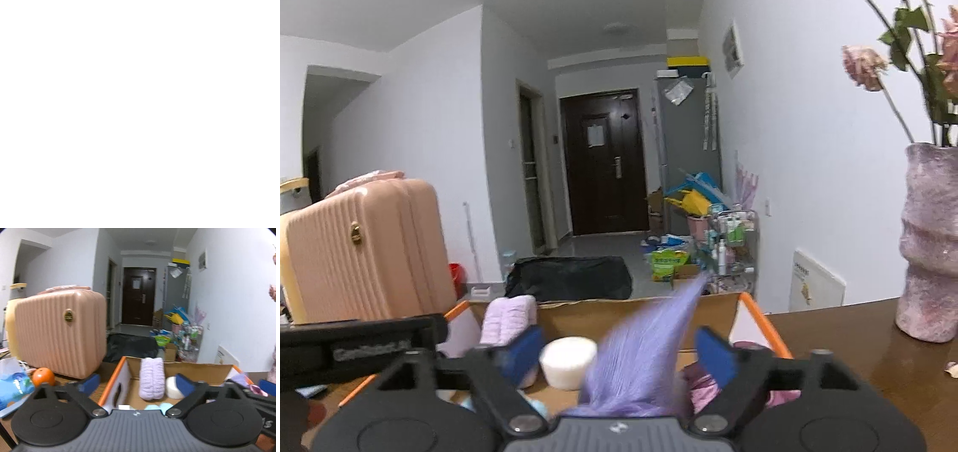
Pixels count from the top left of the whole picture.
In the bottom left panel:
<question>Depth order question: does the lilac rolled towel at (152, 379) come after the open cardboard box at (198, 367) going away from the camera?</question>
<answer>No.</answer>
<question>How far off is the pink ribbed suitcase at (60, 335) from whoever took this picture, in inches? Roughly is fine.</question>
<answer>~11 inches.</answer>
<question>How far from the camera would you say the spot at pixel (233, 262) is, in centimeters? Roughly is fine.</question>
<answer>~79 centimeters.</answer>
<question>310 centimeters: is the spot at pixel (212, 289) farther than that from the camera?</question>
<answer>No.</answer>
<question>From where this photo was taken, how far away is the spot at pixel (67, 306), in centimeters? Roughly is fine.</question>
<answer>~25 centimeters.</answer>
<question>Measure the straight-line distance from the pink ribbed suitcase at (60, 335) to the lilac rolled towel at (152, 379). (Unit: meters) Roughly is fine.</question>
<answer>~0.23 meters.</answer>
